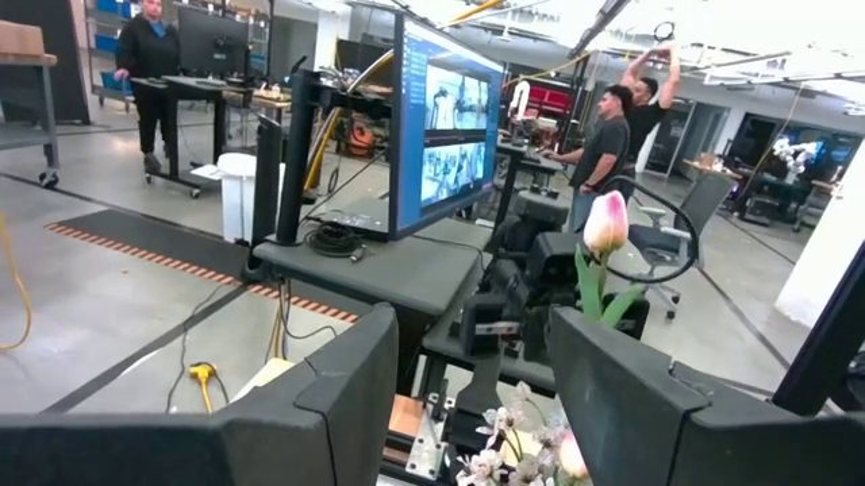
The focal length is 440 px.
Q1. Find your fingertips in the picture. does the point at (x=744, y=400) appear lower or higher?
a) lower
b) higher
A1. a)

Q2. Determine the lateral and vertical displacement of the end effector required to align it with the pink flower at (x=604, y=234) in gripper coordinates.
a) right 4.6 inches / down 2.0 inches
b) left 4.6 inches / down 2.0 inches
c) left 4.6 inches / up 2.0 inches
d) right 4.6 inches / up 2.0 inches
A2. a)

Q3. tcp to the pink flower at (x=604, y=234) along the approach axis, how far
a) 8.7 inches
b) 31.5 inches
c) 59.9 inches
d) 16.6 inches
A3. a)

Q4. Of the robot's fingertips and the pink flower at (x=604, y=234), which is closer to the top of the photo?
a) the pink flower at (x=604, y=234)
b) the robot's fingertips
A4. a)

